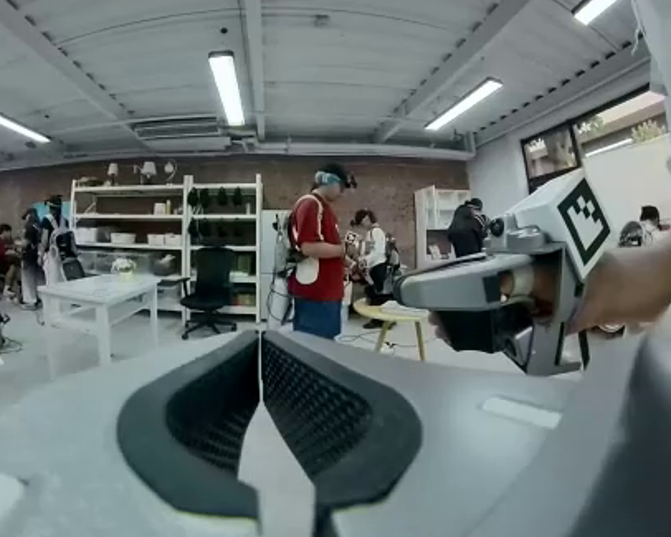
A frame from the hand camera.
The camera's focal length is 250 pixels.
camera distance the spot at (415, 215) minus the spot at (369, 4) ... 3.19 m
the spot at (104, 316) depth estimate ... 1.08 m
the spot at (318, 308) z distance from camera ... 1.50 m
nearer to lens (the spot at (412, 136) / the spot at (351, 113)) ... the spot at (351, 113)
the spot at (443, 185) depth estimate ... 4.62 m
